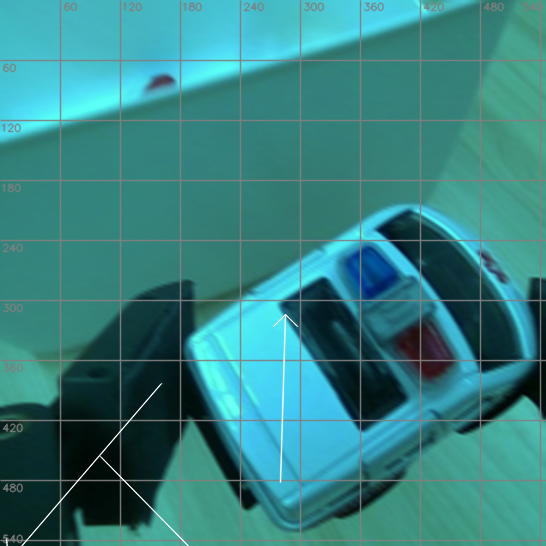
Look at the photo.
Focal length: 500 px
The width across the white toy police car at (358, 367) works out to 3.6 centimeters.
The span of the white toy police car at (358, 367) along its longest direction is 5.4 centimeters.
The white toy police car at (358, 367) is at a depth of 7.8 centimeters.
